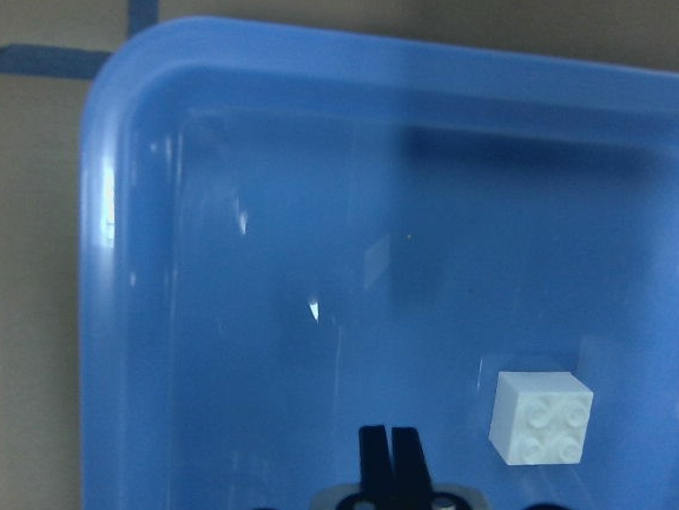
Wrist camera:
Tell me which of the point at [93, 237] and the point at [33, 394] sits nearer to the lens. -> The point at [93, 237]
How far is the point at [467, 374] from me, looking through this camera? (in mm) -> 228 millimeters
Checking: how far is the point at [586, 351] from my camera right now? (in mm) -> 232 millimeters
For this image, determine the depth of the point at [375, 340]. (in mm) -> 218 millimeters
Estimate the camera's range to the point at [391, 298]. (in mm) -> 215 millimeters
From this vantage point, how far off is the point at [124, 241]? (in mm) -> 171 millimeters
